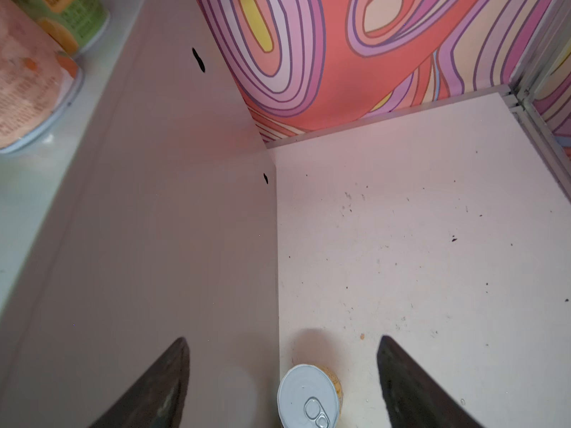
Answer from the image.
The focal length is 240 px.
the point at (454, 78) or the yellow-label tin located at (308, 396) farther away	the point at (454, 78)
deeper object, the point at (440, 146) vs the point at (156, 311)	the point at (440, 146)
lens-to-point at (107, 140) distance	138 millimeters
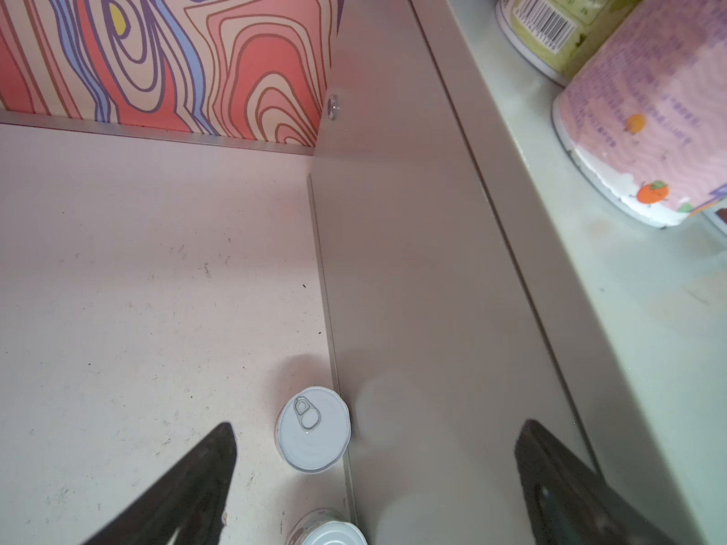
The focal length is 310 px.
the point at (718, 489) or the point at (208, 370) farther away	the point at (208, 370)
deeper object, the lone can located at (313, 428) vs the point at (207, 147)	the point at (207, 147)
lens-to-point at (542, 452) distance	79 millimeters
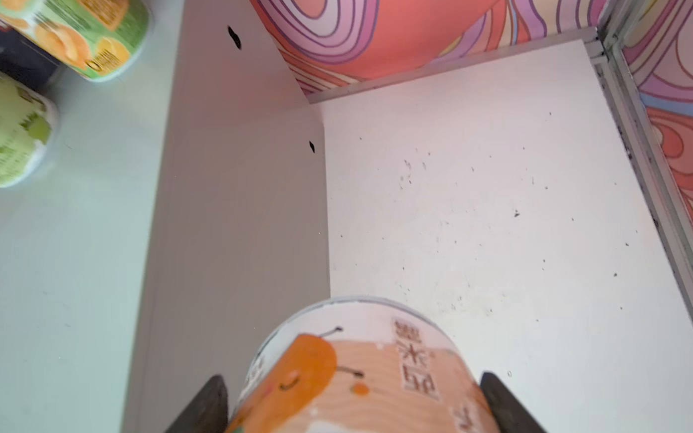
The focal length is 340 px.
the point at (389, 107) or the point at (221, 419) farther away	the point at (389, 107)
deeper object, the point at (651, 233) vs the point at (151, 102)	the point at (651, 233)
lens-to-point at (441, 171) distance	533 millimeters
